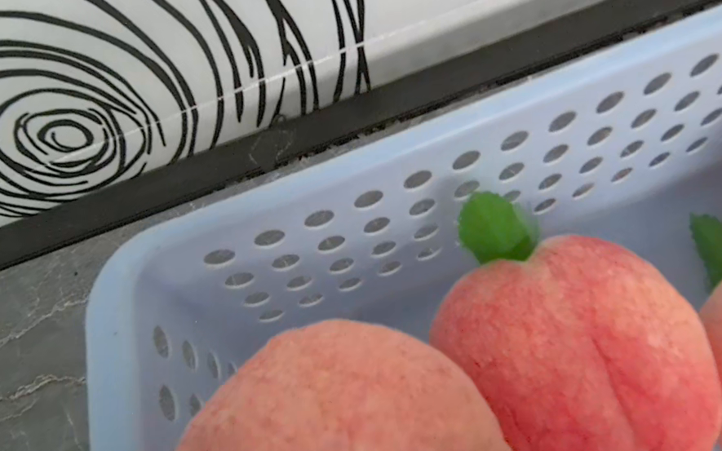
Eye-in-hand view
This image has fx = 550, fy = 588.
Question: How far does the camera sit from pixel 374,195 in inches? A rough figure will do.
Answer: about 6 inches

Question: How far does the camera sit from pixel 35,56 in inches? A rough figure will do.
Answer: about 9 inches

Question: How far does the camera sit from pixel 294,48 in inches? A rough figure will do.
Answer: about 10 inches

